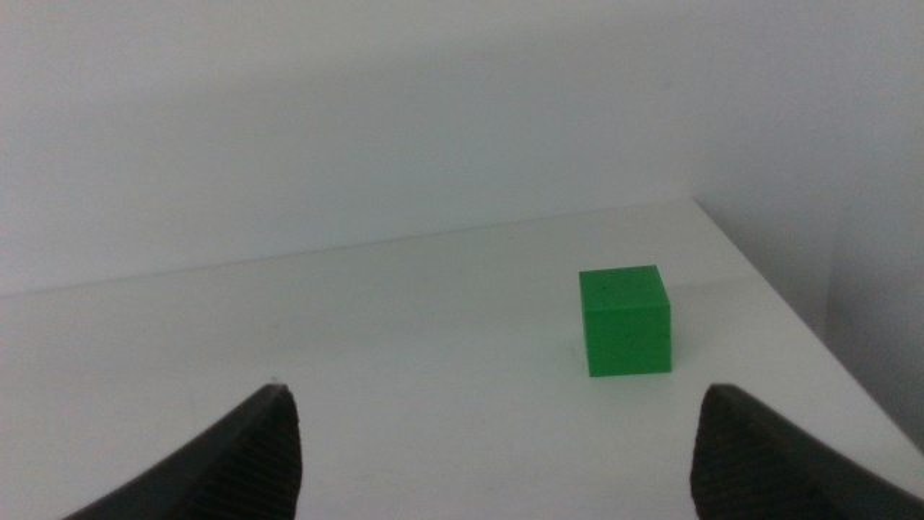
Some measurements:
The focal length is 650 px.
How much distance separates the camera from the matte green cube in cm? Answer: 39.5
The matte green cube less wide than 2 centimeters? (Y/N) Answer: N
